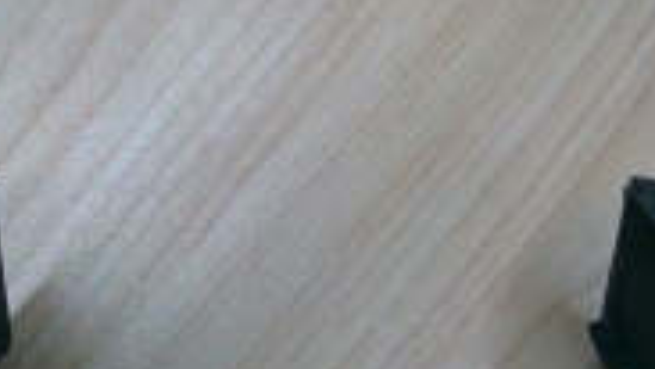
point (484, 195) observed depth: 11.3 cm.
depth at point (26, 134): 11.1 cm.
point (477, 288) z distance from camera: 10.6 cm.
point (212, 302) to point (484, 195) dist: 4.2 cm.
